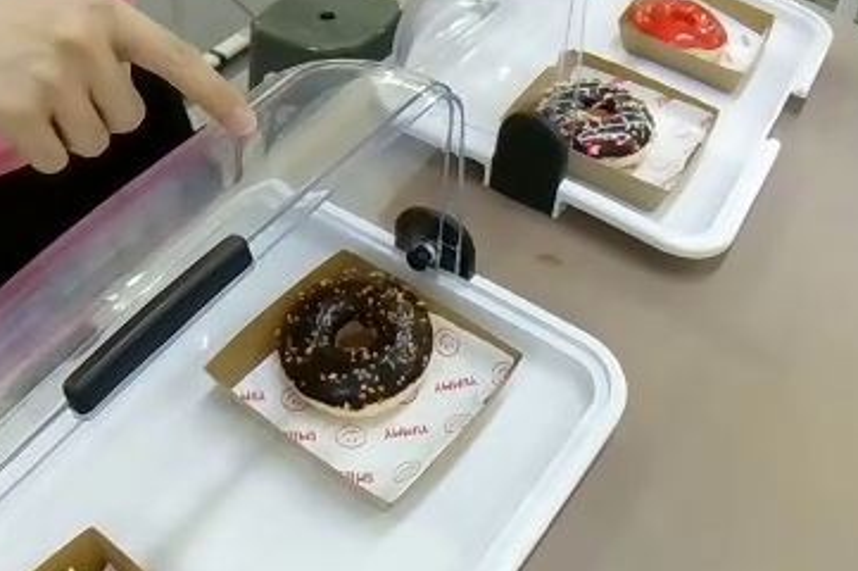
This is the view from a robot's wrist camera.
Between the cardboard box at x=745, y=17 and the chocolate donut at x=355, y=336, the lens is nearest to the chocolate donut.
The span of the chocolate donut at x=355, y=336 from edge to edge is nine centimetres.
